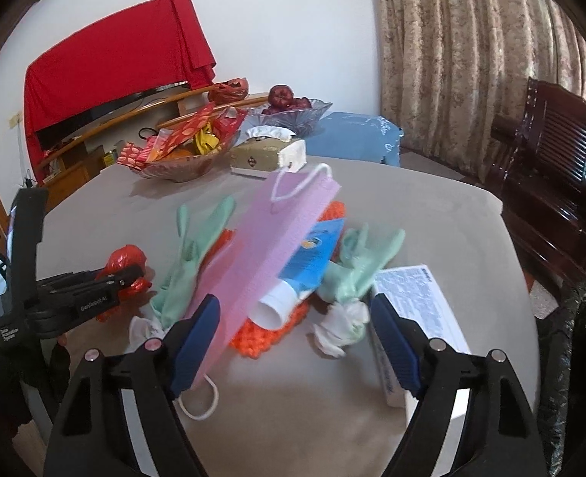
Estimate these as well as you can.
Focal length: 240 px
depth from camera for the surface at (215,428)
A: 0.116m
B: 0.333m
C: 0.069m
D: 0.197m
A
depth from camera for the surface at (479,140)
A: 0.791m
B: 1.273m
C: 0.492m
B
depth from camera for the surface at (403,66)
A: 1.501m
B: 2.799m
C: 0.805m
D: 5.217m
A
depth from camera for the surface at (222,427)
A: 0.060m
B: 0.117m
B
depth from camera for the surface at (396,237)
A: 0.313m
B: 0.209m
B
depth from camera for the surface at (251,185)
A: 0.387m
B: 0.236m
A
